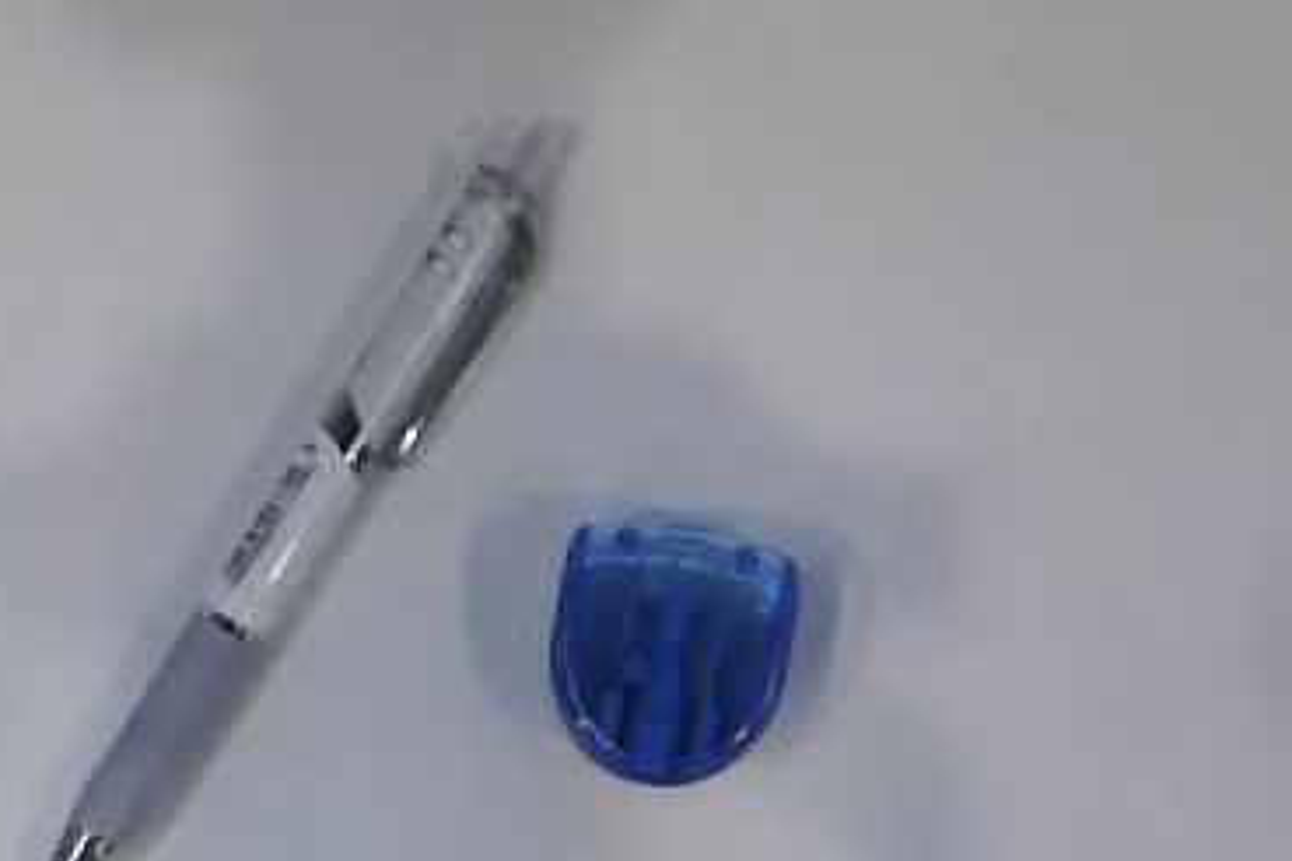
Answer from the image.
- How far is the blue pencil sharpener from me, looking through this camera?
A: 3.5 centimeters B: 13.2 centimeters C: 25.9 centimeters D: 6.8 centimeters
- C
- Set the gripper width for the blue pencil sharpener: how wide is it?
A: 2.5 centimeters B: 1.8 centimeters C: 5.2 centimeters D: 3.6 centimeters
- D
